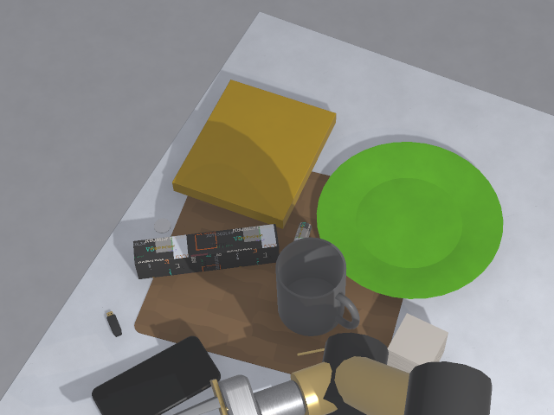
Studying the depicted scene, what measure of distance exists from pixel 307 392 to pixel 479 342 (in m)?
0.282

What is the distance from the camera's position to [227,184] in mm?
1641

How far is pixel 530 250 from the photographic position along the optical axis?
1.597 metres

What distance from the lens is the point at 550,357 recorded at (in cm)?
150.8

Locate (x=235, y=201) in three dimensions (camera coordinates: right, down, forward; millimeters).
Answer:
(-59, -8, 1624)

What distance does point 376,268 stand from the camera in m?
1.576

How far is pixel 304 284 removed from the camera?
5.157 ft

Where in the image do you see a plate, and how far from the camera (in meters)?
(410, 220), 1.624 meters

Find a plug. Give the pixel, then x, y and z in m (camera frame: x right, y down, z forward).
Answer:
(113, 324), at (-0.221, 0.159, 1.543)

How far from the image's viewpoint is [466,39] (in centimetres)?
266.6

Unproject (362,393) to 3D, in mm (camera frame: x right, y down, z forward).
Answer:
(94, 206, 1256)

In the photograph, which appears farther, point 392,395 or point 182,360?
point 182,360

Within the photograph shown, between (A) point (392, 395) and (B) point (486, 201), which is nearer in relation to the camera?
(A) point (392, 395)

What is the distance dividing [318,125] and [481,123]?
0.814ft

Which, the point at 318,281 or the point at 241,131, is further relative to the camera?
the point at 241,131

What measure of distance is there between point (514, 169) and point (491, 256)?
16.6 centimetres

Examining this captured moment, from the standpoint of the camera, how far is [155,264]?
5.109ft

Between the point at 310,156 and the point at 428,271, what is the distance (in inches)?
9.70

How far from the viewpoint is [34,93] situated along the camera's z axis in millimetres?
2611
